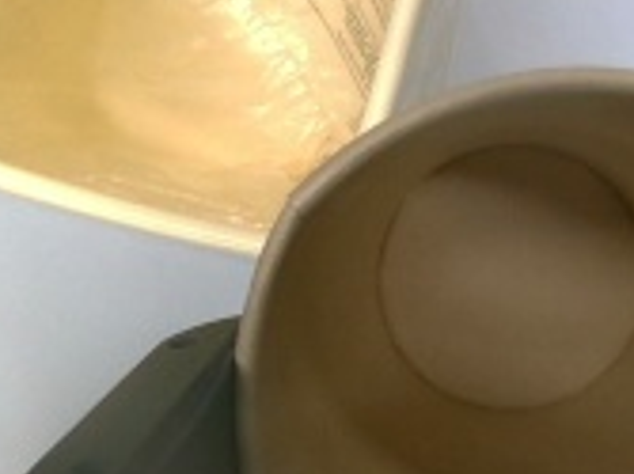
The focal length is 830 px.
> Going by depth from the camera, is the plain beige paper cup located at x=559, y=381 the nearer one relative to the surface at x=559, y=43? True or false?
true
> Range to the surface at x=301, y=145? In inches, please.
Roughly 15.7 in from the viewpoint.
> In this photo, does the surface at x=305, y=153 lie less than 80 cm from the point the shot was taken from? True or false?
true
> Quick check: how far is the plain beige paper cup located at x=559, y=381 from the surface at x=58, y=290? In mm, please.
Around 321 mm.
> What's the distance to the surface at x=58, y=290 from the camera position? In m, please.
The surface at x=58, y=290 sits about 0.436 m away.
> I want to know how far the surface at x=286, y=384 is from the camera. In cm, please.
Approximately 9.9 cm.
